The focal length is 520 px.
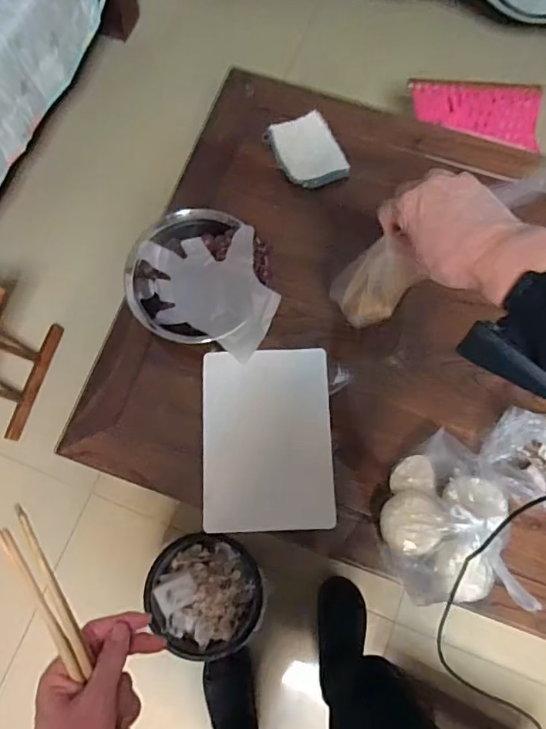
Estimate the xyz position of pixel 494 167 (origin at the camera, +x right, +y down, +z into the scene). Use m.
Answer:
(0.397, -0.353, 0.933)

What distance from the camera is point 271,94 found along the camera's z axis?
98.1cm

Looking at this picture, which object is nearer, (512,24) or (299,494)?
(299,494)

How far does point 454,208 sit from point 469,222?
19 millimetres

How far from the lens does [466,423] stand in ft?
2.75

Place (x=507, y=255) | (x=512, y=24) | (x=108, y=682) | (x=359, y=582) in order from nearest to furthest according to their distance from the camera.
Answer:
(x=507, y=255), (x=108, y=682), (x=359, y=582), (x=512, y=24)

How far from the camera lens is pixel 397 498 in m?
0.75

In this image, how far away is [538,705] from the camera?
4.255 ft

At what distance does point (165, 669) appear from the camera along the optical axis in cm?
116.6

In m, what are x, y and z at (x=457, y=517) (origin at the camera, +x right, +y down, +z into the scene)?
(0.246, 0.203, 0.694)

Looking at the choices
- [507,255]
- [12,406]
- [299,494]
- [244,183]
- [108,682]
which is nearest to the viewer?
[507,255]

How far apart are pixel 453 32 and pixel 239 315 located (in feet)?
5.00

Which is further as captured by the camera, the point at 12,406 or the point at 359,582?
the point at 12,406

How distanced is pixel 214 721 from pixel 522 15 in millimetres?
2045

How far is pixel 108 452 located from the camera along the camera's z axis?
853 mm

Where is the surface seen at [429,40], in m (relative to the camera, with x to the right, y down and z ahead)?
(0.530, -1.099, 1.769)

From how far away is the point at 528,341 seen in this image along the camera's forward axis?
1.099ft

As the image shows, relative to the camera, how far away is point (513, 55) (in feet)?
5.54

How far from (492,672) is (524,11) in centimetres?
184.0

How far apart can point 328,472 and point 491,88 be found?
3.486ft

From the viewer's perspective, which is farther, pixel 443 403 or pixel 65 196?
pixel 65 196

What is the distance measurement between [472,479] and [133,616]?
51.5 cm

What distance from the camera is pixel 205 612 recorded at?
1056 mm
